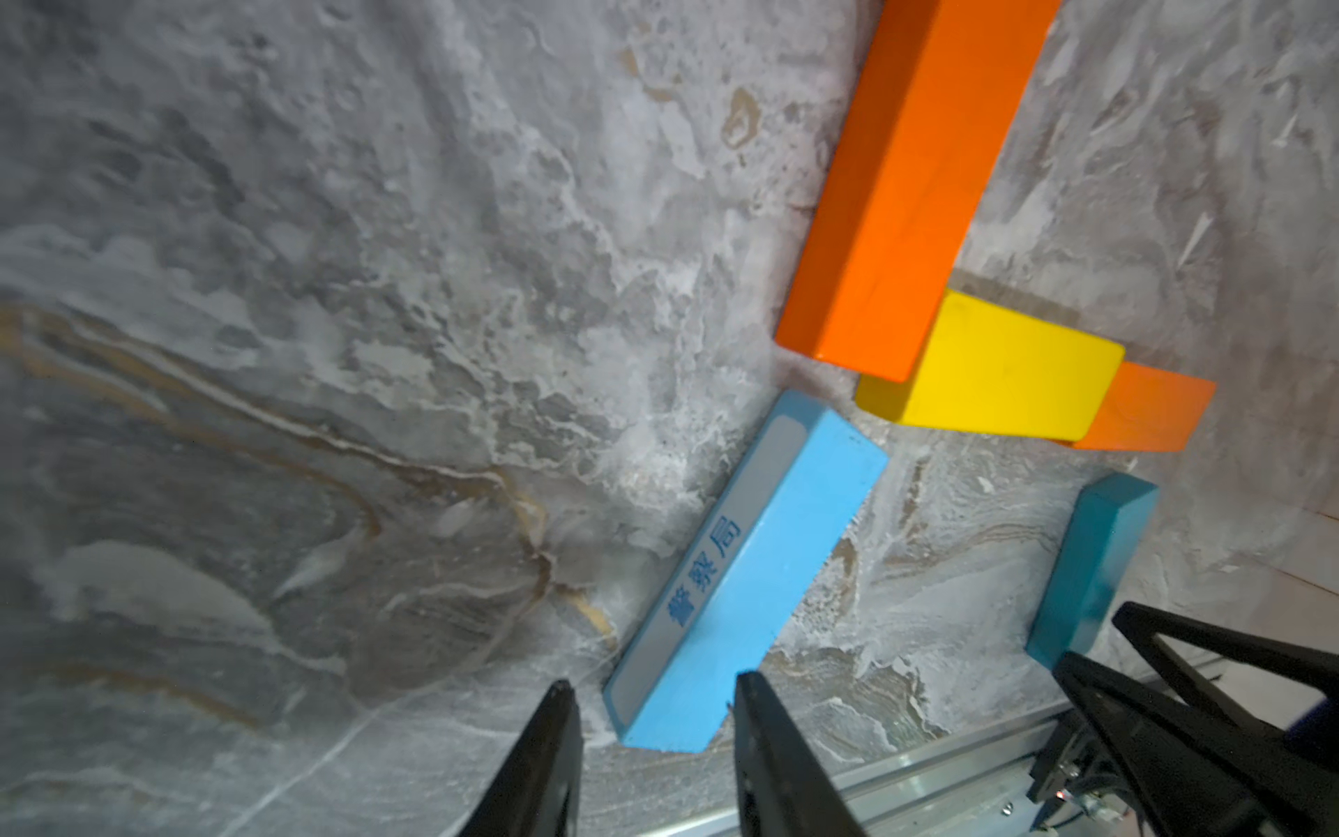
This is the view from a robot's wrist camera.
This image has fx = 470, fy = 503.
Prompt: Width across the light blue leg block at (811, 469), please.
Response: 3cm

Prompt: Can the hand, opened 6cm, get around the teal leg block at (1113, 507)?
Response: yes

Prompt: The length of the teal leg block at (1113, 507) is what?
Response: 9cm

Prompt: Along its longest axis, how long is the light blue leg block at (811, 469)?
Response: 8cm

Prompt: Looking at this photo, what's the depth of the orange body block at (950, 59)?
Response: 8cm

